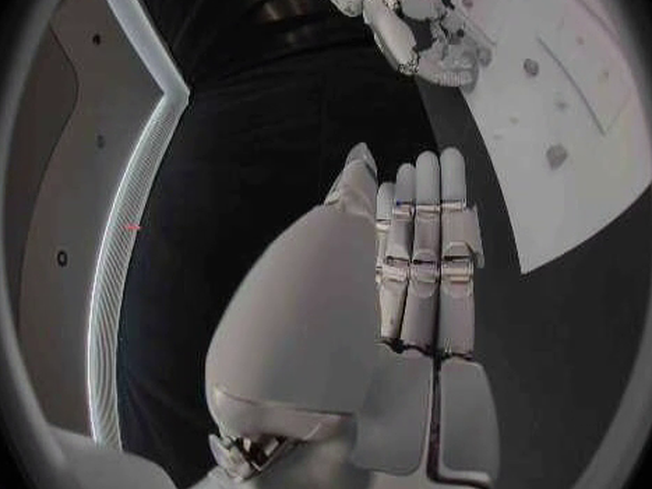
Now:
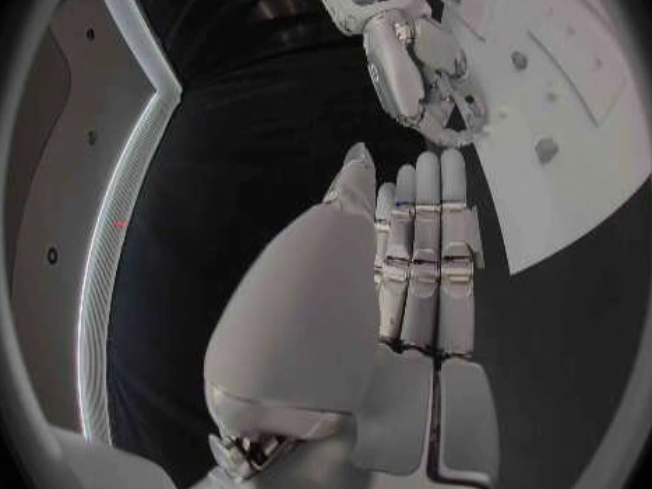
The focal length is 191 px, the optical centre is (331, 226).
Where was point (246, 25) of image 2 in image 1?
[252, 27]
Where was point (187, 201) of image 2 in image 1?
[197, 203]
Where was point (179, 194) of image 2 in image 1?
[189, 196]
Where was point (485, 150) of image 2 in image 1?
[496, 151]
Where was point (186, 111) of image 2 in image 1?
[194, 113]
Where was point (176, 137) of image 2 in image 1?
[185, 139]
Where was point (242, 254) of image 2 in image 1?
[253, 255]
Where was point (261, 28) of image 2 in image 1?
[268, 30]
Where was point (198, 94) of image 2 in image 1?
[207, 96]
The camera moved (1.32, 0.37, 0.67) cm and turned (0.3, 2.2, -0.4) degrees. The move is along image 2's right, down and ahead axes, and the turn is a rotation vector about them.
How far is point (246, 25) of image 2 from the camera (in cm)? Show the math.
Match in image 1: (252, 27)
Lens distortion: too large to triangulate
Depth ≈ 107.7 cm
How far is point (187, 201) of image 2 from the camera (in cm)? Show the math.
Match in image 1: (197, 203)
Lens distortion: too large to triangulate
Depth ≈ 87.6 cm
